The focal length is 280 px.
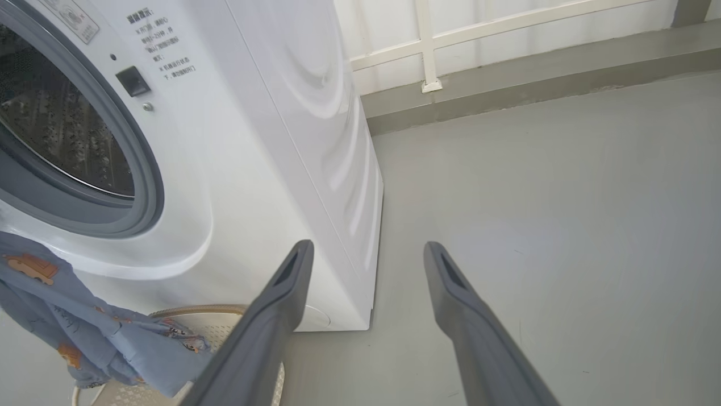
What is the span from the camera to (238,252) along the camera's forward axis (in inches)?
13.31

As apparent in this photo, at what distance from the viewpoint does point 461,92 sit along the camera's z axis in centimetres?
86.1

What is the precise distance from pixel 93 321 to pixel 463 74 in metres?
1.115

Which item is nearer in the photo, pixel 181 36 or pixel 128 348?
pixel 181 36

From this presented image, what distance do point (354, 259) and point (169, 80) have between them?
0.308m

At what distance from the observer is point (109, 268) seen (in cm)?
43.7

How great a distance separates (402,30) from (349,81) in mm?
470

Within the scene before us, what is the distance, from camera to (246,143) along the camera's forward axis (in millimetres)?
229

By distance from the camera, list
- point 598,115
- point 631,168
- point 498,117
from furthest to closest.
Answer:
point 498,117 > point 598,115 > point 631,168

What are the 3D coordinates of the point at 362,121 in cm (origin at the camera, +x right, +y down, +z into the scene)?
(0.5, -16.6, 57.5)

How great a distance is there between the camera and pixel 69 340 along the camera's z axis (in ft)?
1.122

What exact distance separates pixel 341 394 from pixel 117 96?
0.451 metres

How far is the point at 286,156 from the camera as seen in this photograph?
0.860ft

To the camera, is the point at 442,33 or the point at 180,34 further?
the point at 442,33

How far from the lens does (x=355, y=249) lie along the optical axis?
0.429 meters

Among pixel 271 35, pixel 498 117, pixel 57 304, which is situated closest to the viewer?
pixel 271 35

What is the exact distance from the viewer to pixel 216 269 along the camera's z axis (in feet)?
1.221

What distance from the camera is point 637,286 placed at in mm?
377

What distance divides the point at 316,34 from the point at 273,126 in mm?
204

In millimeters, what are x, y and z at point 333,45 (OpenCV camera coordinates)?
(-42, -255, 448)

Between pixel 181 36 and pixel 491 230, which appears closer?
pixel 181 36

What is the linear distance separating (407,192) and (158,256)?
51.5 centimetres

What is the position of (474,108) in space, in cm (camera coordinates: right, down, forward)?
(34.8, -28.9, 85.0)
